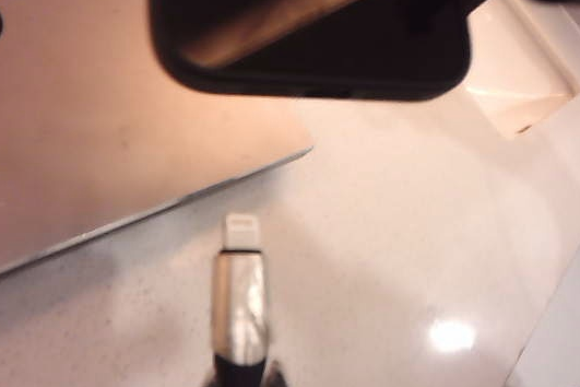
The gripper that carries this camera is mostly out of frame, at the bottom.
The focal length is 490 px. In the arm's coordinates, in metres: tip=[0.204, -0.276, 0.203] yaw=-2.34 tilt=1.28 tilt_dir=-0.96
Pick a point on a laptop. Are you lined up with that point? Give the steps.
Laptop: pixel (72, 139)
Spot straight below the gripper: (248, 380)
Error right in the image ≈ -0.045 m
Error up in the image ≈ 0.120 m
Image right, in the arm's axes = (cos(yaw), sin(yaw)) = (cos(-2.34), sin(-2.34)) = (-0.696, -0.718)
Image up, in the arm's axes = (-sin(yaw), cos(yaw)) = (0.718, -0.696)
Move = error right · image right + error up · image up = -0.045 · (-0.696, -0.718) + 0.120 · (0.718, -0.696) = (0.117, -0.051) m
Goal = tip + move = (0.204, -0.276) + (0.117, -0.051) = (0.321, -0.327) m
Distance to move = √(0.117² + (-0.051)²) = 0.128 m
Lined up (within 0.02 m)? 0.128 ≥ 0.02, so no
